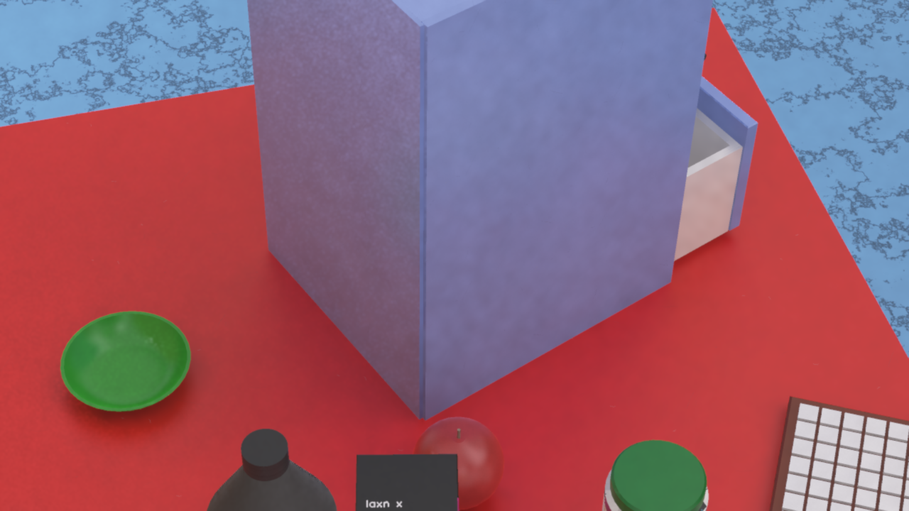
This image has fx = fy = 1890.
Operator: how far away is the bowl @ (125, 361) from the camera in this shot
Robot: 1.64 meters
Operator: Please determine how far apart the surface at (500, 448) and the bowl @ (125, 361) are.
Robot: 0.35 meters
Operator: How much distance separates the camera from the surface at (323, 116)?
Robot: 1.49 meters
Operator: How far off is the surface at (704, 94) from whoever took this picture?
Robot: 1.69 meters
Operator: Does the surface at (573, 243) fall at a range of less than 0.83 meters from the camera? Write 1 for yes and 0 for no.
Robot: 0
